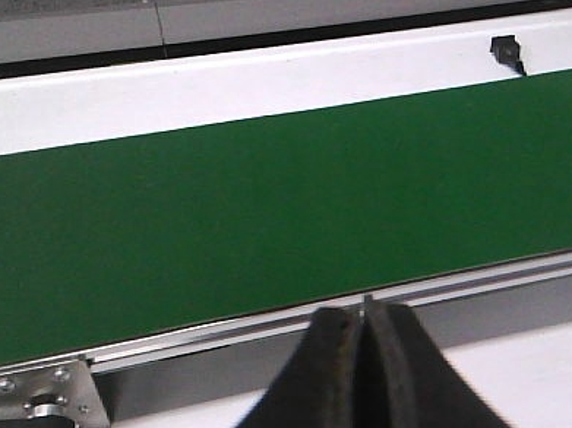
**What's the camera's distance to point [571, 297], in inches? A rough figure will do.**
17 in

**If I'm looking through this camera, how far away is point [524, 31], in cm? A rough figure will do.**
64 cm

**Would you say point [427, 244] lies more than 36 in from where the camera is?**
no

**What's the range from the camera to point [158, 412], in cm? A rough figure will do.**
41 cm

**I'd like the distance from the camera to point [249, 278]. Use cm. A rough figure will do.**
37 cm

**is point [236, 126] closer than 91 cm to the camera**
yes

